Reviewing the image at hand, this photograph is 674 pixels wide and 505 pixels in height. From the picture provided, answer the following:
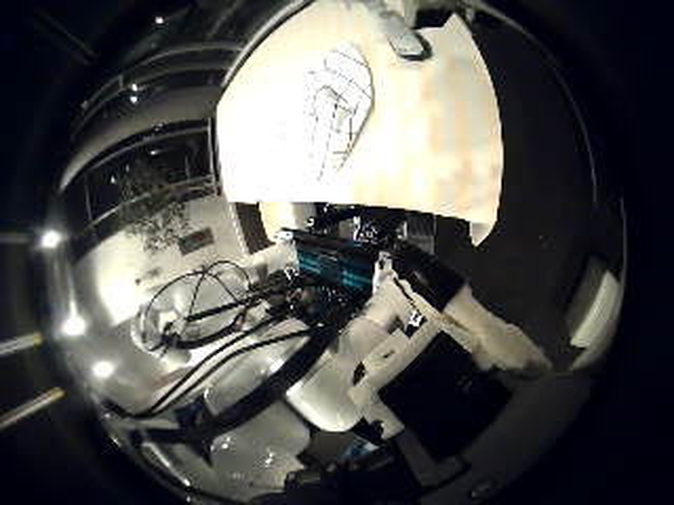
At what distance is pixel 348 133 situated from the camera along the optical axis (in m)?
0.324

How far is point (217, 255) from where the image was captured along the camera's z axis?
2.975 metres

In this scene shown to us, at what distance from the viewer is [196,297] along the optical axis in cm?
32.1

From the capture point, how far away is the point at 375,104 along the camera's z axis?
0.294m

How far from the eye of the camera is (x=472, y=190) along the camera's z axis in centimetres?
24.4

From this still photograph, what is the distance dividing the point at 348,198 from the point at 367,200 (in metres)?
0.062

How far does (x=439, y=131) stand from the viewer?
24.2cm

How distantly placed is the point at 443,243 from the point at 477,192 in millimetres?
721

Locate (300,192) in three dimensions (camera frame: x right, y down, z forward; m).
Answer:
(-0.124, -0.207, 0.574)

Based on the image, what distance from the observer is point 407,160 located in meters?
0.312

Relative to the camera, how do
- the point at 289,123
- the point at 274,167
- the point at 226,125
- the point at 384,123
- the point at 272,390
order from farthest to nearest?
1. the point at 226,125
2. the point at 274,167
3. the point at 289,123
4. the point at 384,123
5. the point at 272,390

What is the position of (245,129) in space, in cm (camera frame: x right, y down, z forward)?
(-48.2, -65.1, 67.9)

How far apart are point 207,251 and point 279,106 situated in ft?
11.070

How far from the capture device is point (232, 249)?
3207mm

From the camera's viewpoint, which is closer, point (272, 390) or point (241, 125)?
point (272, 390)

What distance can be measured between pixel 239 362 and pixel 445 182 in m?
0.464

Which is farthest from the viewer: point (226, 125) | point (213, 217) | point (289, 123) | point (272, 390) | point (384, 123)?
point (213, 217)

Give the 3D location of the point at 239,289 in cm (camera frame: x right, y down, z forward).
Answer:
(-27.7, 12.0, 42.4)

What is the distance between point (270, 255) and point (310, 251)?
149mm

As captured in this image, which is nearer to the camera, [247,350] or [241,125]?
[247,350]

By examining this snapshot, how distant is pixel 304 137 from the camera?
1.471 feet

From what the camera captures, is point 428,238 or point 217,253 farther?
point 217,253

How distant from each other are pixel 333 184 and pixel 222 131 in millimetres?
1219
